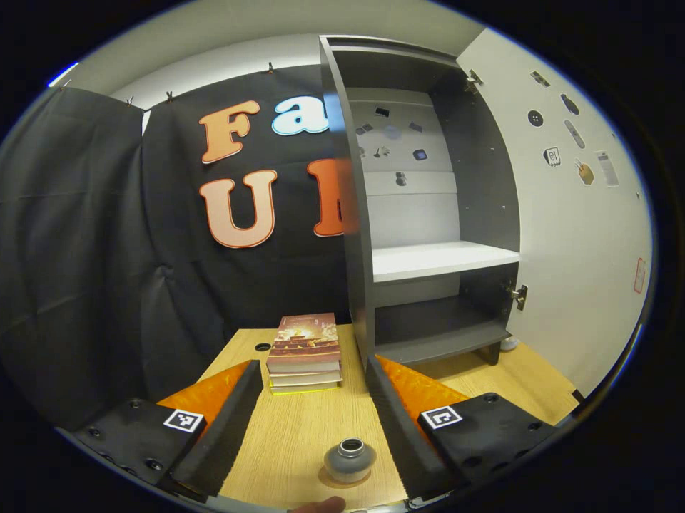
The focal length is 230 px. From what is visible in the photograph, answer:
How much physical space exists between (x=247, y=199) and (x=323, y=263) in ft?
1.370

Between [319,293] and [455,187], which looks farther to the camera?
[319,293]

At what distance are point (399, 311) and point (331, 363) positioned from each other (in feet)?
0.849

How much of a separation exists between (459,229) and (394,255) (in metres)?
0.321

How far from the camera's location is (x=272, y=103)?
0.776 m

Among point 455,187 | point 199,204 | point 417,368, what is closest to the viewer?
point 417,368

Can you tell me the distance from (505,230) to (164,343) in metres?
1.263

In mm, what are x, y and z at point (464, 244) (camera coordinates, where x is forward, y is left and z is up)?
(587, -353, 38)

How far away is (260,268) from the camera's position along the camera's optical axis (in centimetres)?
85.3

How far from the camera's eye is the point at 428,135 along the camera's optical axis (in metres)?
0.632

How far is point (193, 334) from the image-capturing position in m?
0.828

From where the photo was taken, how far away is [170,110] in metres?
0.715

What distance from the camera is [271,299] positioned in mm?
885

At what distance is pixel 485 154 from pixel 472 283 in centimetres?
41.8

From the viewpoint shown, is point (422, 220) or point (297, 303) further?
point (297, 303)

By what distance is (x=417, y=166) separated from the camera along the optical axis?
64.8 centimetres

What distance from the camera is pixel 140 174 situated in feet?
2.253

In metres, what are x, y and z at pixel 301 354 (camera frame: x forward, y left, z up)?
(0.476, 0.088, -0.258)

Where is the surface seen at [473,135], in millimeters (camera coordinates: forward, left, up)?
(479, -386, 381)

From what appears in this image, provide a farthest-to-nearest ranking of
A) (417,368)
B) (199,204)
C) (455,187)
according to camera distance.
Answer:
(199,204) → (455,187) → (417,368)

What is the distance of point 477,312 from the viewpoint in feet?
1.762

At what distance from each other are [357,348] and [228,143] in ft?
3.405

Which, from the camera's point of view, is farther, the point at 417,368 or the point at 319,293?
the point at 319,293
